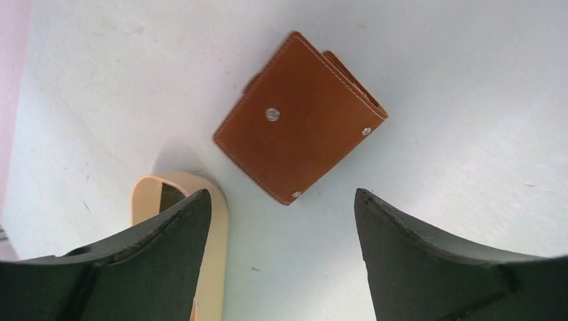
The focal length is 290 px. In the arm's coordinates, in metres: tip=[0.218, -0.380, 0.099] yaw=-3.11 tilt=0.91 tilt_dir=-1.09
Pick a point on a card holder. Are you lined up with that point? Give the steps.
Card holder: at (306, 113)
Spot straight below the gripper: (336, 176)
Offset right in the image ≈ -0.012 m
Offset up in the image ≈ 0.046 m
Image right, in the arm's axes = (cos(yaw), sin(yaw)) = (cos(-3.11), sin(-3.11)) = (-1.000, -0.032)
Image up, in the arm's axes = (-sin(yaw), cos(yaw)) = (0.032, -1.000)
Move = offset right · image right + offset up · image up = -0.012 · (-1.000, -0.032) + 0.046 · (0.032, -1.000) = (0.013, -0.046) m
Goal = tip + move = (0.218, -0.380) + (0.013, -0.046) = (0.231, -0.426) m
Length of the move = √(0.013² + (-0.046)²) = 0.048 m
Lined up (within 0.02 m)? 0.048 ≥ 0.02, so no
